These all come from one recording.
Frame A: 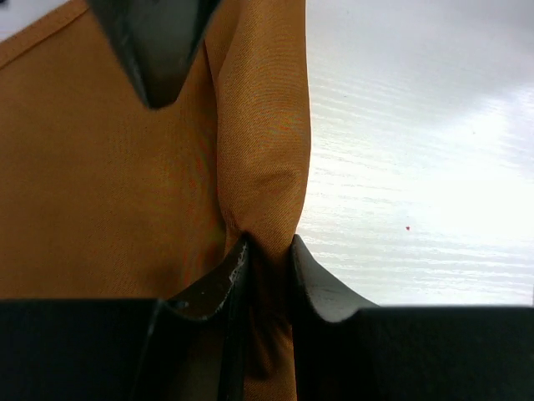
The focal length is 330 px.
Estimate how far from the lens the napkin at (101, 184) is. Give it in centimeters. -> 14.6 cm
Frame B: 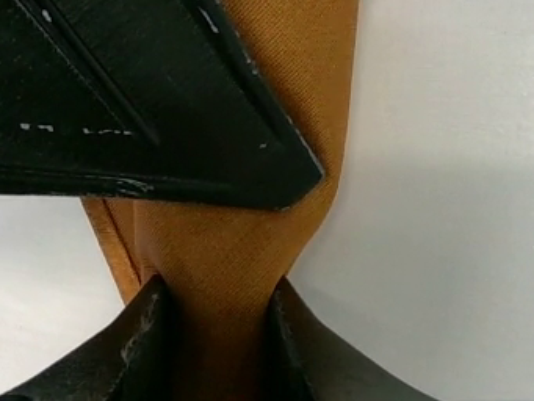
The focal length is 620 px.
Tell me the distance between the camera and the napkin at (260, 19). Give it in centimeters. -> 12.4 cm
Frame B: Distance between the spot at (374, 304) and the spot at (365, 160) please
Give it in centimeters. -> 3.3 cm
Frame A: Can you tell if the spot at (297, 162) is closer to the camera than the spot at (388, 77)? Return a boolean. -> true
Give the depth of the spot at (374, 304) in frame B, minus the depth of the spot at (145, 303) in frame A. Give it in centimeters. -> 10.8 cm
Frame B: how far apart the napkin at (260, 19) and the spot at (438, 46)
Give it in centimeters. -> 4.0 cm
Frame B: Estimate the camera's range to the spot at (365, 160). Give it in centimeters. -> 14.2 cm
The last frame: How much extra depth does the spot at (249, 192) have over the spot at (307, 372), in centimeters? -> 3.4 cm
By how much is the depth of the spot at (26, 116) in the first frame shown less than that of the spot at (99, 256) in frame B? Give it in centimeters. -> 3.7 cm
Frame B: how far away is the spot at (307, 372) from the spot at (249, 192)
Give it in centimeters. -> 4.3 cm
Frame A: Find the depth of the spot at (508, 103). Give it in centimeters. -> 19.7 cm
